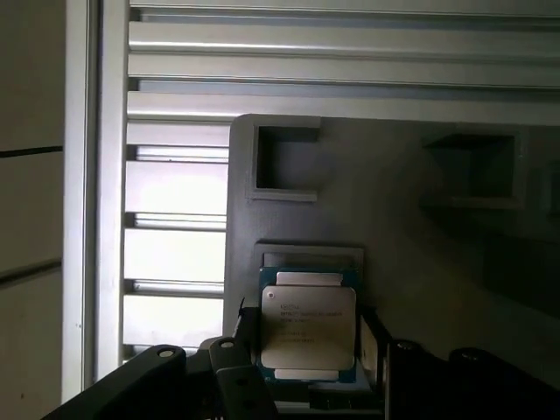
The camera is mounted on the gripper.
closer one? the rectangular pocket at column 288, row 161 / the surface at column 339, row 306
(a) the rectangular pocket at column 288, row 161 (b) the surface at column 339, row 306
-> b
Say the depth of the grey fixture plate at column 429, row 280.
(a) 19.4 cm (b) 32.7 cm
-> a
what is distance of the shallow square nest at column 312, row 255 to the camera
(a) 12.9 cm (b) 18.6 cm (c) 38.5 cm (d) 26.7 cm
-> b
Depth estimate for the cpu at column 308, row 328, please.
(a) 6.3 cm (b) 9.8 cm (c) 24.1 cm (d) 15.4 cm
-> d
